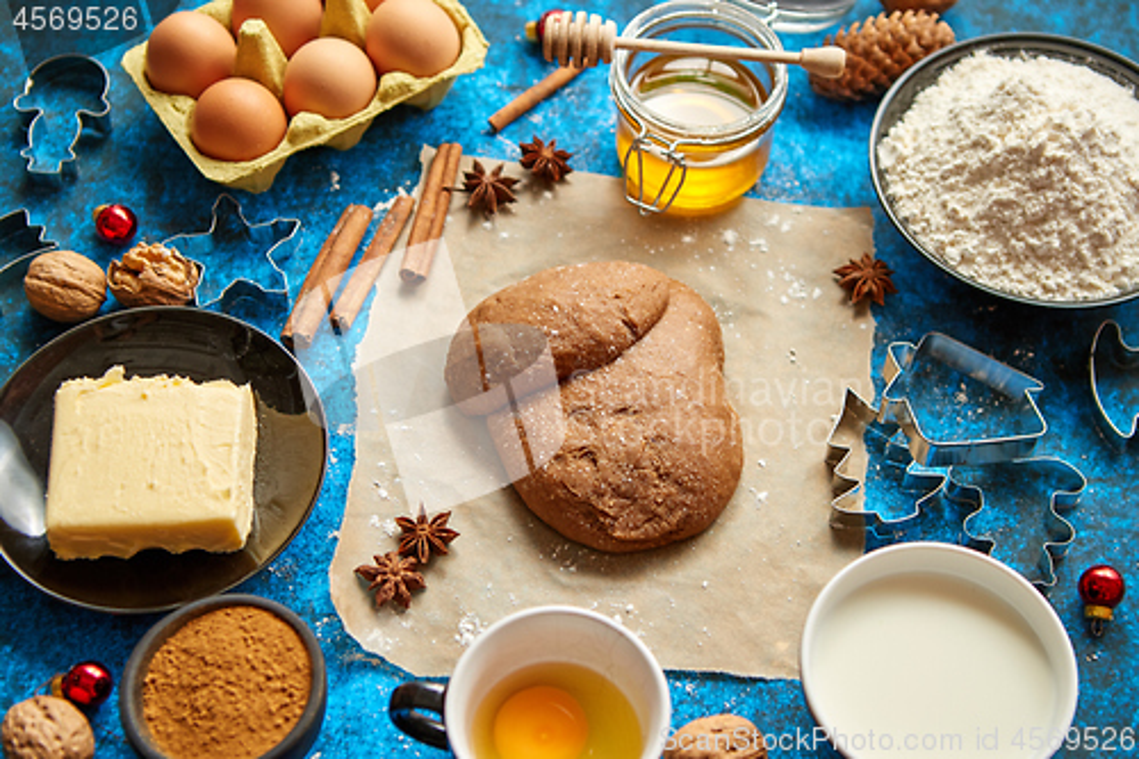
> Next, the distance between the block of butter near [151, 466] and the brown dough near [604, 402]. Round it. Answer in a sentence.
The estimated distance from the brown dough near [604, 402] to the block of butter near [151, 466] is 8 inches.
> How far is the wooden honey dipper from me, looking through this camera? Round it. Answer in a sentence.
Measured from the camera, the wooden honey dipper is 25 inches away.
> depth check: point [333, 299] vs the block of butter, which is farther
Answer in a sentence.
Of point [333, 299] and the block of butter, the one farther from the camera is point [333, 299].
> what depth is point [946, 60] at
Round it. Answer in a sentence.
The camera's distance to point [946, 60] comes out to 27 inches.
